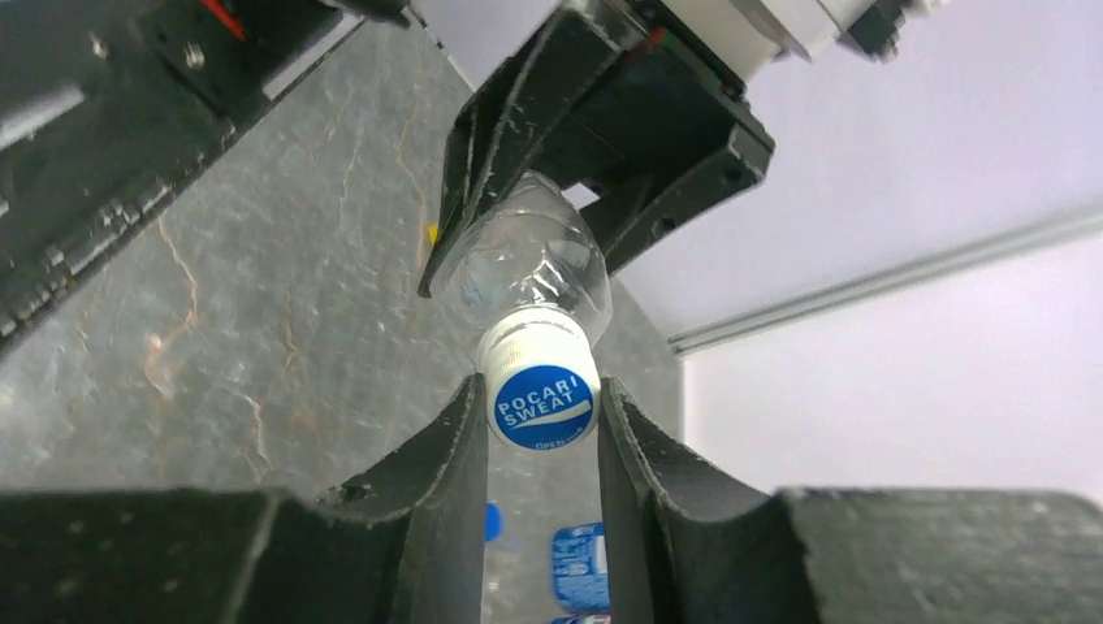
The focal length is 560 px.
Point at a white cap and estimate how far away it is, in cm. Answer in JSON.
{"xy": [533, 358], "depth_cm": 13.3}
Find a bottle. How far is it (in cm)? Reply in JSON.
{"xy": [522, 276], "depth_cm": 17.3}
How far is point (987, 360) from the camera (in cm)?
70.0
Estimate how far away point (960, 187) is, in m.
0.772
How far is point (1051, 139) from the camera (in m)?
0.705
